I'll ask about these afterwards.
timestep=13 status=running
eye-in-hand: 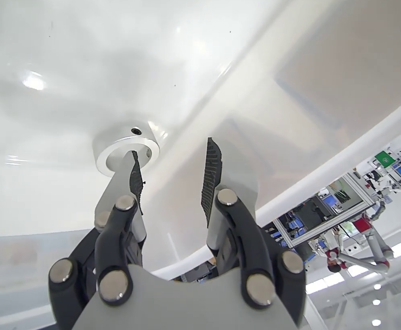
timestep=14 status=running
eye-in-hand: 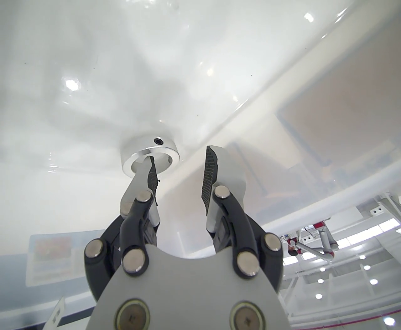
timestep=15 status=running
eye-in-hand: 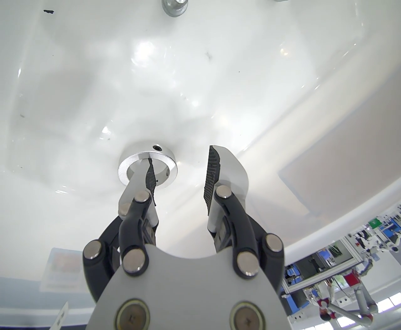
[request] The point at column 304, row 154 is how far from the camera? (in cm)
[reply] roughly 18.9 centimetres
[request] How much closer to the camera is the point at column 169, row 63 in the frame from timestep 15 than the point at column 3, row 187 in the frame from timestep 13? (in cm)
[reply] 4.1 centimetres
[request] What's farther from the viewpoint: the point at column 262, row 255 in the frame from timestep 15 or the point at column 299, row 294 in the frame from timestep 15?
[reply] the point at column 299, row 294 in the frame from timestep 15
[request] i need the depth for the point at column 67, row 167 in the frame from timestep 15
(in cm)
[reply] roughly 12.6 centimetres
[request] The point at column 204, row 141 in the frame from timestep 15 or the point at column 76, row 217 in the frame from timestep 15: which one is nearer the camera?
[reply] the point at column 204, row 141 in the frame from timestep 15
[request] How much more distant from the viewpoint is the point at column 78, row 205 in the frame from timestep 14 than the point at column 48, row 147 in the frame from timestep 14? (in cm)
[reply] roughly 7.9 centimetres
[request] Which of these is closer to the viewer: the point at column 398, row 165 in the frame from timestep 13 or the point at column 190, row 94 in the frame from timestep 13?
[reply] the point at column 190, row 94 in the frame from timestep 13
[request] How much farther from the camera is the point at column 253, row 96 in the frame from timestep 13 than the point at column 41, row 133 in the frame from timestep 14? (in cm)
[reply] 8.8 centimetres
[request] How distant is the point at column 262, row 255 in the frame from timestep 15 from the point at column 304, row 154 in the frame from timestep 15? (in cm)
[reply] roughly 17.6 centimetres
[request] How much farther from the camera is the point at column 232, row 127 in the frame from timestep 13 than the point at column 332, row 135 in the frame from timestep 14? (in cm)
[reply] 7.2 centimetres
